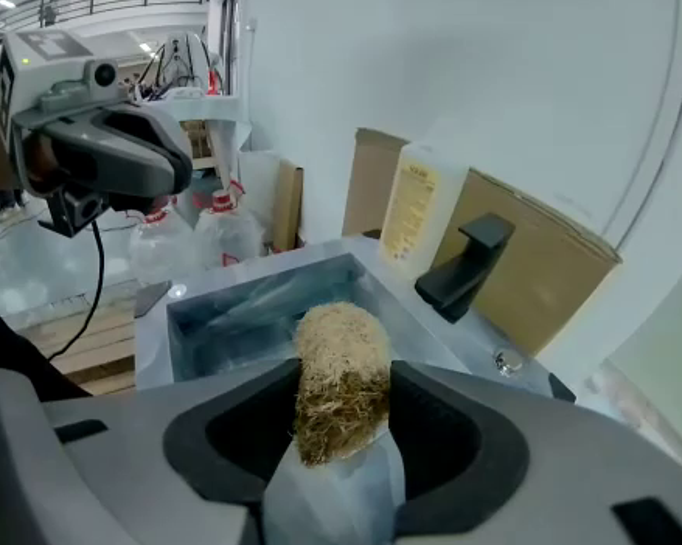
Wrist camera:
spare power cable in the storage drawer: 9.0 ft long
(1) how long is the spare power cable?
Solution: 9.0 ft
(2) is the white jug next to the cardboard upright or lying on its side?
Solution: It's standing upright.
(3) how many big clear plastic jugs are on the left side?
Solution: two
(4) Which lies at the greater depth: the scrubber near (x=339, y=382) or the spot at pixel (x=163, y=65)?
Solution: the spot at pixel (x=163, y=65)
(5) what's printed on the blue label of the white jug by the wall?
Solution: The label on that white jug is yellow, not blue.
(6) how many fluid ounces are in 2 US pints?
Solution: 32 fluid ounces
